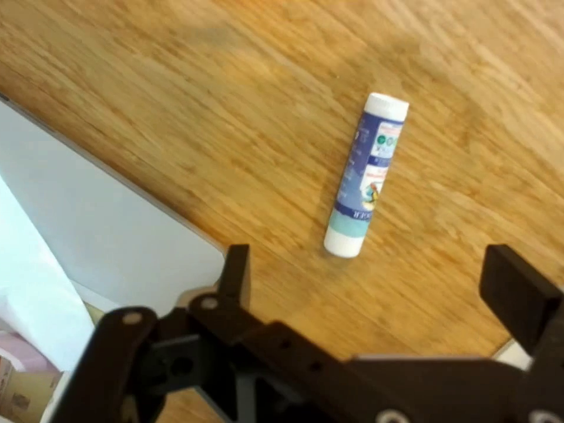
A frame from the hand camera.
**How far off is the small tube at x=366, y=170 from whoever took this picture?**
9.8 inches

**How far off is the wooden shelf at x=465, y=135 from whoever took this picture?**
9.7 inches

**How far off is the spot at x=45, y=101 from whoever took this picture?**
11.0 inches

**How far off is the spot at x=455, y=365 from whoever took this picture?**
3.8 inches

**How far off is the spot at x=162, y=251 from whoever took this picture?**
11.4 inches

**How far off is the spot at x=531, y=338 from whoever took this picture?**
5.1 inches

